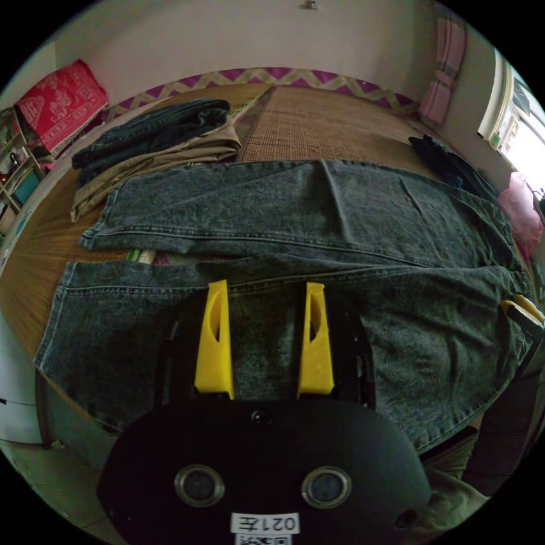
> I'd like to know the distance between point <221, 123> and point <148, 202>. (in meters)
0.269
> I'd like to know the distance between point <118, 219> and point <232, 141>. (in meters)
0.308
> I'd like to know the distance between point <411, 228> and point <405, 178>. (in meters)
0.194
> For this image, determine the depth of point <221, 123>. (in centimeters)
35.0
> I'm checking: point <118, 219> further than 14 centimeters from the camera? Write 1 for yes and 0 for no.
1
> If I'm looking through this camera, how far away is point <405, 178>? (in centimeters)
36.6
